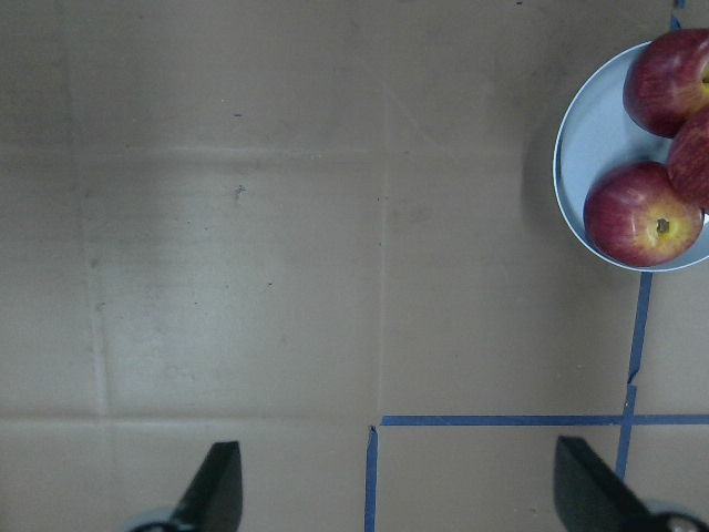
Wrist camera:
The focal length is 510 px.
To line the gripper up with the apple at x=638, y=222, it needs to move 18.9 centimetres to the right.
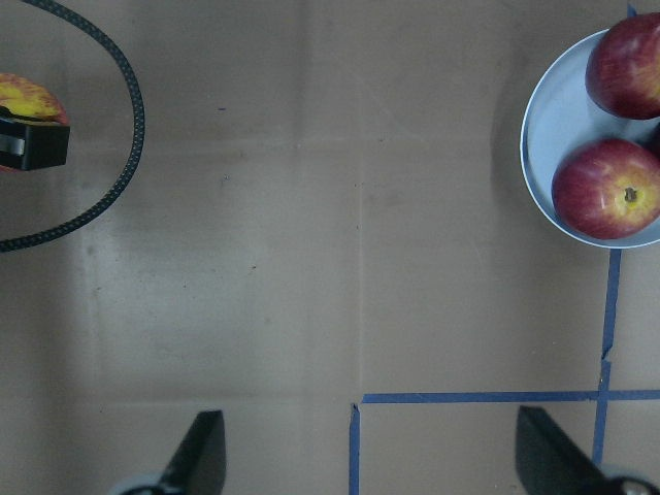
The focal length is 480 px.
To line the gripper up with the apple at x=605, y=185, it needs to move 19.0 centimetres to the right.
